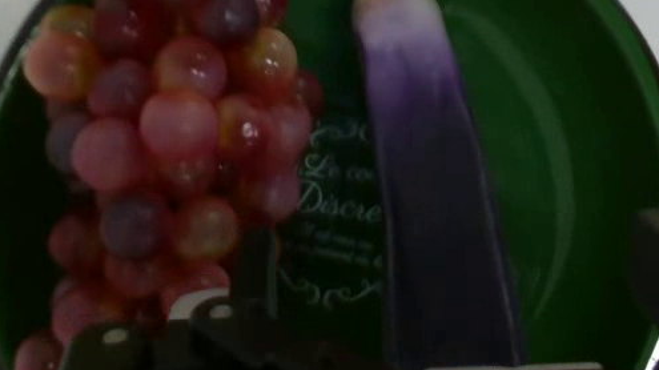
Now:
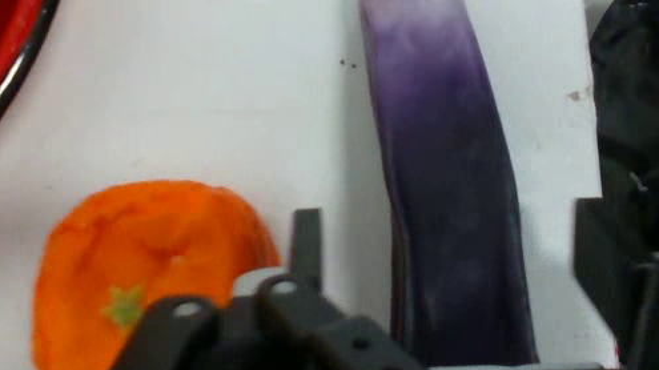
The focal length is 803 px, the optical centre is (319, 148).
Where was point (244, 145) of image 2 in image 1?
out of view
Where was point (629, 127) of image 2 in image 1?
out of view
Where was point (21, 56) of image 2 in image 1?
out of view
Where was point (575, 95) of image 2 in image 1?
out of view
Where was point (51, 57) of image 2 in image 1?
out of view
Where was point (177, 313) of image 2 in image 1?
on the gripper
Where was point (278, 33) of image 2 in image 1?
out of view
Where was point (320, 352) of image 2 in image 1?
on the gripper
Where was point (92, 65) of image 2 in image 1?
out of view
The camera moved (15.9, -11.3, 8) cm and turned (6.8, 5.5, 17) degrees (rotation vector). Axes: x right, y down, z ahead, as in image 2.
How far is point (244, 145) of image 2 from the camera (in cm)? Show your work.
Match in image 1: out of view, so can't triangulate
Depth by eye ≈ 23.6 cm
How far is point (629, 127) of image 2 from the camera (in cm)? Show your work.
Match in image 1: out of view, so can't triangulate
Depth by eye ≈ 73.0 cm
